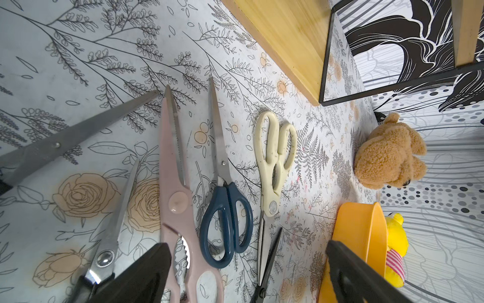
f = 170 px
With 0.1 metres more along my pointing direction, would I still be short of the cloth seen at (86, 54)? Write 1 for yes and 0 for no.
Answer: 0
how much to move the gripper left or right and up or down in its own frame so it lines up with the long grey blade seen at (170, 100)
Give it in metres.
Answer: Left by 0.059 metres and up by 0.061 metres
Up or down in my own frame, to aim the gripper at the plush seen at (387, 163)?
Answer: Down
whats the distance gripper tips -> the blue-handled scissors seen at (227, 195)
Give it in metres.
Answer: 0.077 metres
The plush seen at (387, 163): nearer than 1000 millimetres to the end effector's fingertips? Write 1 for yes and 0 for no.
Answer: 1
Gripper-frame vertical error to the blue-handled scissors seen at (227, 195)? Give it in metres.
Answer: Down by 0.024 metres
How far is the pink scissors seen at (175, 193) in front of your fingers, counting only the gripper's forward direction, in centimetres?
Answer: 4.5 centimetres
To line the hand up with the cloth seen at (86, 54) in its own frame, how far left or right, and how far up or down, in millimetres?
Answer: Left by 101 millimetres and up by 91 millimetres
